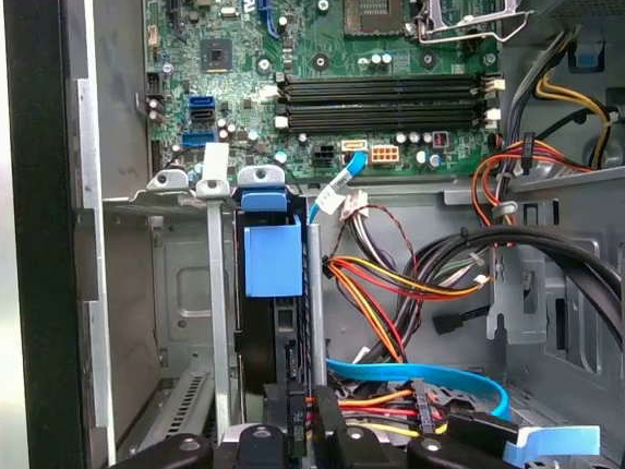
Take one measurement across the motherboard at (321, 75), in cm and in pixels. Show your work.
Actual size ~ 23.5 cm
Endpoints: (147, 75), (495, 75)
Apparent size = 495 - 147 = 348 px
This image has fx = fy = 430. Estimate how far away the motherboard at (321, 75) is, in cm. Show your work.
Distance from the camera = focal length * actual size / apparent size = 430 * 23.5 / 348 = 29.0 cm
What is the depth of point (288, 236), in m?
0.160
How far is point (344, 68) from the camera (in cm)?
29.8
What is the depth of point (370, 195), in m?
0.308
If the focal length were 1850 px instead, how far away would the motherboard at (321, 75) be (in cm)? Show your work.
Distance from the camera = focal length * actual size / apparent size = 1850 * 23.5 / 348 = 124.9 cm
